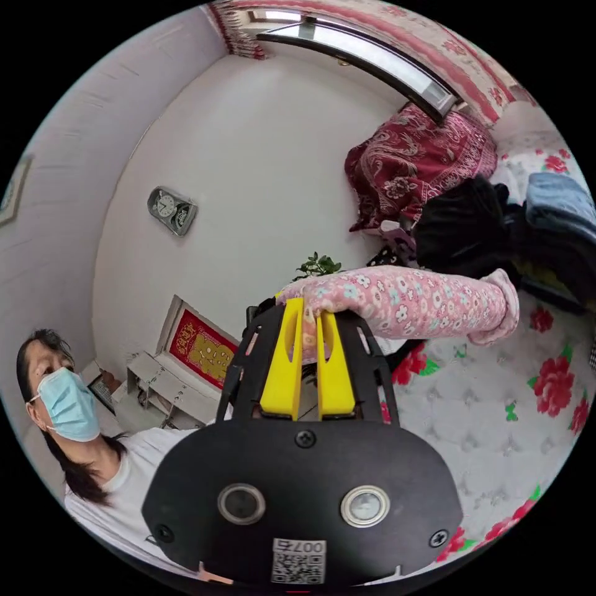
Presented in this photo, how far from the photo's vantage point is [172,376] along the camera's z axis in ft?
4.076

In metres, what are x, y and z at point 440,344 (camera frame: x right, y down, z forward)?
(0.401, 0.115, 0.393)

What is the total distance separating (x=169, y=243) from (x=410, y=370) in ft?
4.987

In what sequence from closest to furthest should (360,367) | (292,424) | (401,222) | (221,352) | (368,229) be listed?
(292,424), (360,367), (401,222), (368,229), (221,352)

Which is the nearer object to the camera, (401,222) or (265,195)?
(401,222)

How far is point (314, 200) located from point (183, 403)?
1.846 metres

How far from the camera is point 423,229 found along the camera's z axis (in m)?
0.413

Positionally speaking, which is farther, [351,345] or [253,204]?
[253,204]

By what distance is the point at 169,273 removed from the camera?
1.063m

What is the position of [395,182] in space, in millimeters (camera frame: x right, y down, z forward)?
(439, -558, 615)

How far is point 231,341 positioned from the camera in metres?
1.340

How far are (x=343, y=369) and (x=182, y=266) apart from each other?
1.335 m

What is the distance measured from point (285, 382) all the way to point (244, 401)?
1.8cm

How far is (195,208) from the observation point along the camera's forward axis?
0.940 metres

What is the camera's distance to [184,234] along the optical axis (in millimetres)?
978

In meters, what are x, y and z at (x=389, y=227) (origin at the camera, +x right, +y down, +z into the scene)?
(0.436, -0.372, 0.733)

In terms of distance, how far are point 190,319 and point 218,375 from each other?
571mm

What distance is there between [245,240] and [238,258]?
0.408ft

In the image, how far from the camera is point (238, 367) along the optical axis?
73 millimetres

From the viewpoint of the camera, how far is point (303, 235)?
1.016 m

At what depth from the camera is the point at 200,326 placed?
1.311 metres

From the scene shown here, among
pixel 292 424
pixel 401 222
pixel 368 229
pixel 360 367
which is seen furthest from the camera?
pixel 368 229

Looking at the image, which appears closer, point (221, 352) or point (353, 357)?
point (353, 357)
